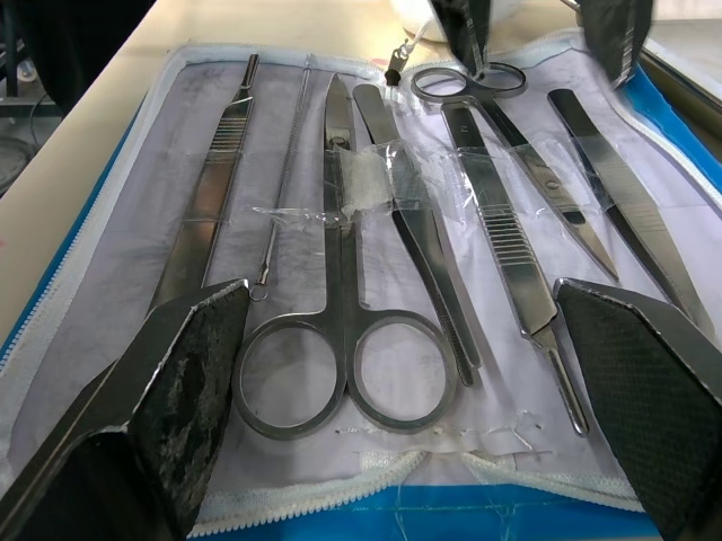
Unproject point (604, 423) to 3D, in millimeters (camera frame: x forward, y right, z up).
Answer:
(79, 45, -29)

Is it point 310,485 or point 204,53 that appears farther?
point 204,53

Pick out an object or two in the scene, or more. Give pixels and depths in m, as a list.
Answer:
- instruments (348, 242): 0.116 m

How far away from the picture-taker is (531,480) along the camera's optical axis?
79 millimetres

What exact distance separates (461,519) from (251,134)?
0.126 m

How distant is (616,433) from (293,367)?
62 millimetres

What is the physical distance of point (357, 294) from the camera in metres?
0.106

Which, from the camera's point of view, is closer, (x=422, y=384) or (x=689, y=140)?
(x=422, y=384)

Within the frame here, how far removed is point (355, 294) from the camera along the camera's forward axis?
4.17 inches

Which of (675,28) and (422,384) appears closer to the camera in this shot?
(422,384)

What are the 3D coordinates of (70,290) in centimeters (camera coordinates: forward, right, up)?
(9.8, -6.4, -0.6)

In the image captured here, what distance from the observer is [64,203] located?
11.9cm

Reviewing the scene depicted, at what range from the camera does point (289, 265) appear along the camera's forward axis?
0.112 m

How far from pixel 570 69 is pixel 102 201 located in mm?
184

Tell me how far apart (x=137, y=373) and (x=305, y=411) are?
3.7 cm

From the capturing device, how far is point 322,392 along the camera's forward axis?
9.1cm

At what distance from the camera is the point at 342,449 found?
0.274ft

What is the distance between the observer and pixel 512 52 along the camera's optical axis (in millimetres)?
194
